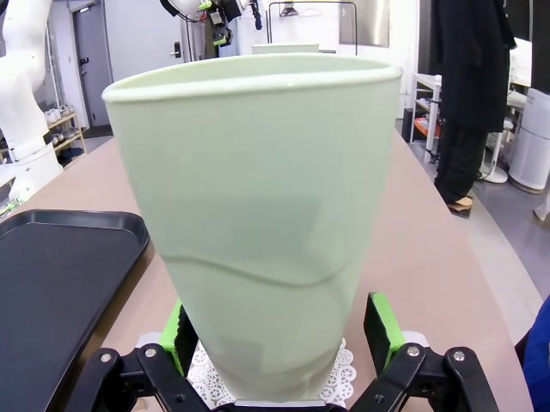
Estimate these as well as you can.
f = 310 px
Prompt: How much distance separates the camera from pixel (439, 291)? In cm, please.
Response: 20.6

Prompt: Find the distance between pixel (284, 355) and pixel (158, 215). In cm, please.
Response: 5.8

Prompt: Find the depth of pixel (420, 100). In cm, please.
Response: 263.5

